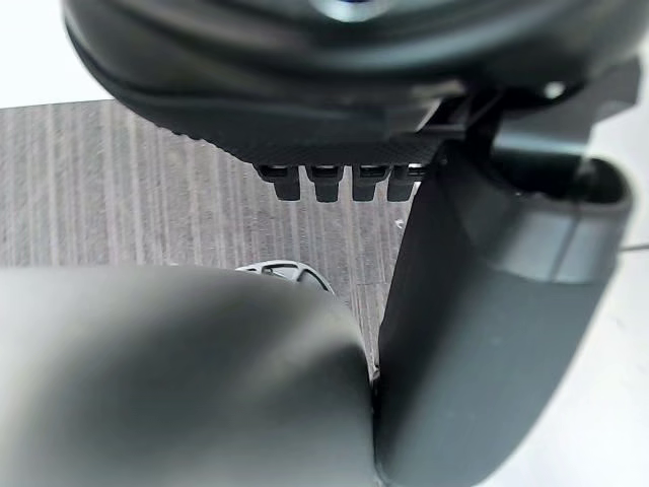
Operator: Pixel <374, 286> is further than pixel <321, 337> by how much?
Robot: 54.6 cm.
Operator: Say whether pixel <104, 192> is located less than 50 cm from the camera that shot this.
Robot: No.
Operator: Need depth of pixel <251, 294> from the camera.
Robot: 8.4 cm.
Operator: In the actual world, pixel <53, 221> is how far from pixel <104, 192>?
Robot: 12.1 cm.
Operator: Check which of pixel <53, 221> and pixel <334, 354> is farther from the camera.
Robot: Pixel <53, 221>.
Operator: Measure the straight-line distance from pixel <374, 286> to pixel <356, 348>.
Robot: 54.5 cm.
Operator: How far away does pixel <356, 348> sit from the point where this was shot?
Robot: 9.0 cm.
